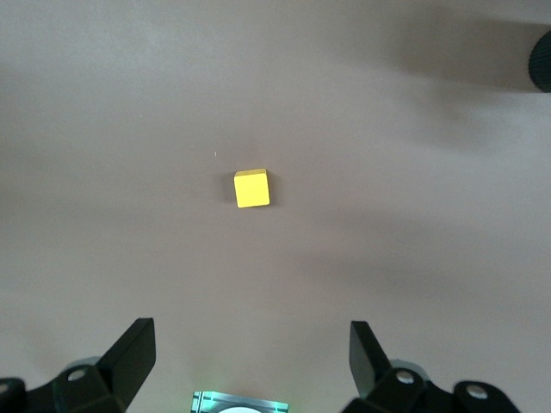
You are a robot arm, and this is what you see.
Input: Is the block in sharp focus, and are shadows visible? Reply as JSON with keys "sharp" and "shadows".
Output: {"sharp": true, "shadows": true}
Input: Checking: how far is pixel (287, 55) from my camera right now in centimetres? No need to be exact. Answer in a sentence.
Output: The estimated depth of pixel (287, 55) from the camera is 50 cm.
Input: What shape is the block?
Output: The block is roughly a cube.
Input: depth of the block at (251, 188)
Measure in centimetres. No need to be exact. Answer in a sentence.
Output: From the lens, the block at (251, 188) is about 51 cm away.
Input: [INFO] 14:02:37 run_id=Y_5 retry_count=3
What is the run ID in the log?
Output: The run ID is Y_5.
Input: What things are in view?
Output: Yellow block, black gripper fingers, teal-edged object, dark rounded object
